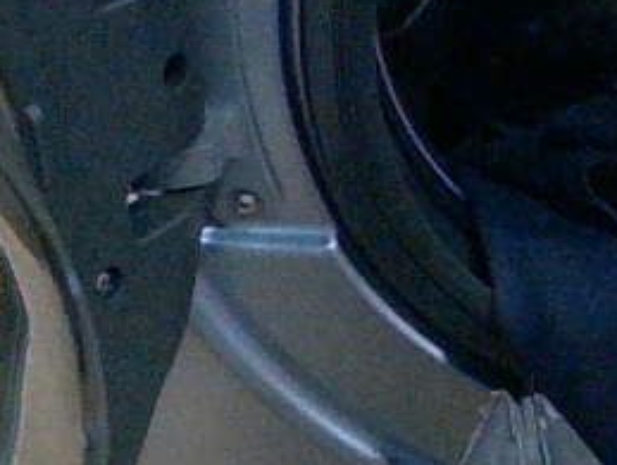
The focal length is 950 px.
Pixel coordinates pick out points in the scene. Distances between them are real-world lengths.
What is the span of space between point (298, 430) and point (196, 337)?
0.073 m

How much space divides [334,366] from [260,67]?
0.149 meters

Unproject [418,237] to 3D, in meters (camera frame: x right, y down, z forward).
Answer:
(0.048, 0.002, 0.413)

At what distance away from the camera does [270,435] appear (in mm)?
470

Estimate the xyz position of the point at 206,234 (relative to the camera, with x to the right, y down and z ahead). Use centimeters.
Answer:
(-4.3, 0.1, 41.6)

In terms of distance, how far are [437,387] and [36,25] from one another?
0.840 ft

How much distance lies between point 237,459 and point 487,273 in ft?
0.518

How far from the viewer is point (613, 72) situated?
2.582 feet

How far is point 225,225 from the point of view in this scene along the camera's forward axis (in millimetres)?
413

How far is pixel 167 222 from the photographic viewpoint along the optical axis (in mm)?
350

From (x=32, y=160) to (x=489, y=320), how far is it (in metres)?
0.230

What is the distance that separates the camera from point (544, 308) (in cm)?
42.1

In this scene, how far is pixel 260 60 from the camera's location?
0.369 m

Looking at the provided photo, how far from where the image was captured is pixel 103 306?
326 mm

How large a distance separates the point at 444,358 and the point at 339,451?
0.075m

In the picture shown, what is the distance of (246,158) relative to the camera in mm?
388

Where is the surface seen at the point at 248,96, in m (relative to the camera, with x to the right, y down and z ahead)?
(-0.022, -0.053, 0.377)

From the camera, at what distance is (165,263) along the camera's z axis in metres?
0.356
